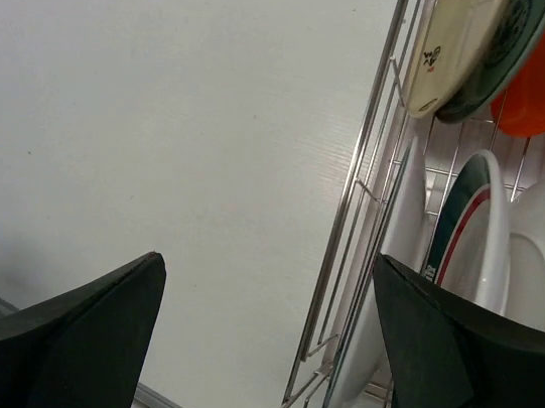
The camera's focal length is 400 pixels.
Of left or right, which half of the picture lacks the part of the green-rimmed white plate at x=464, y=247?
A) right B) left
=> B)
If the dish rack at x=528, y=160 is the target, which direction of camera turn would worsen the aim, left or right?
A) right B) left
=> B)
